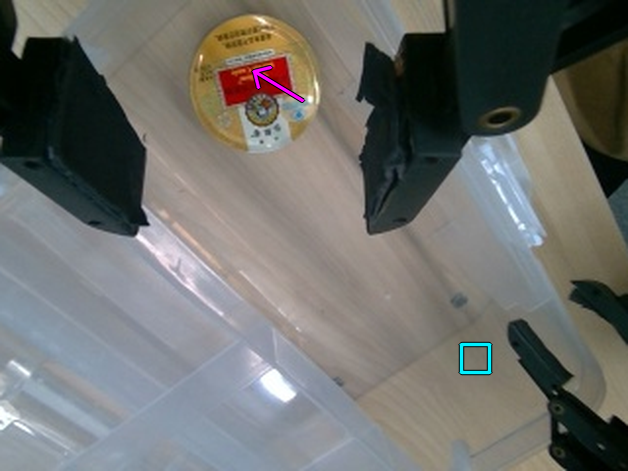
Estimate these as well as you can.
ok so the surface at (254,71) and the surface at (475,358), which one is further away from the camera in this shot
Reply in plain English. Of the surface at (254,71) and the surface at (475,358), the more remote from the camera is the surface at (475,358).
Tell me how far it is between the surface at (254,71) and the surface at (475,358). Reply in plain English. The distance separating the surface at (254,71) and the surface at (475,358) is roughly 11.6 inches.
